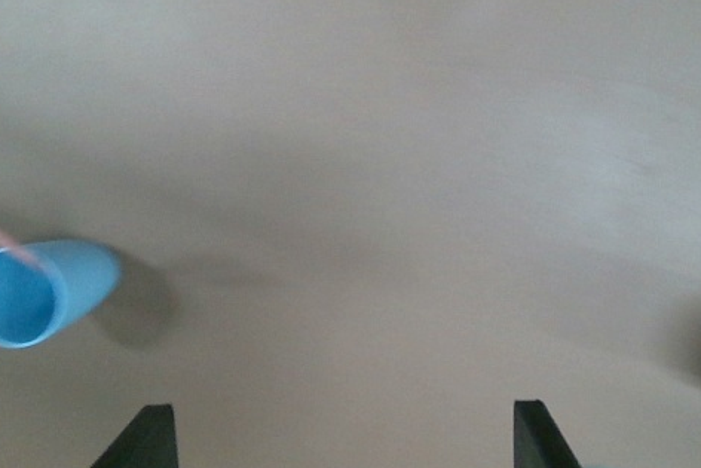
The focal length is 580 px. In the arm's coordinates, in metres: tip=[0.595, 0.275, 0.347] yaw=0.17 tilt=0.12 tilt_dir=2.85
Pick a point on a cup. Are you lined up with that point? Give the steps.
Cup: pixel (39, 288)
Spot straight below the gripper: (410, 243)
Gap right in the picture ≈ -0.315 m
Gap up in the picture ≈ -0.032 m
Picture right, in the arm's axes = (cos(yaw), sin(yaw)) = (cos(0.17), sin(0.17)) = (0.986, 0.169)
Picture up, in the arm's axes = (-sin(yaw), cos(yaw)) = (-0.169, 0.986)
Move = gap right × picture right + gap up × picture up = -0.315 × (0.986, 0.169) + (-0.032) × (-0.169, 0.986) = (-0.305, -0.085) m
Goal = tip + move = (0.595, 0.275) + (-0.305, -0.085) = (0.290, 0.190) m
Length of the move = √((-0.305)² + (-0.085)²) = 0.317 m
Lined up (within 0.02 m)? 0.317 ≥ 0.02, so no
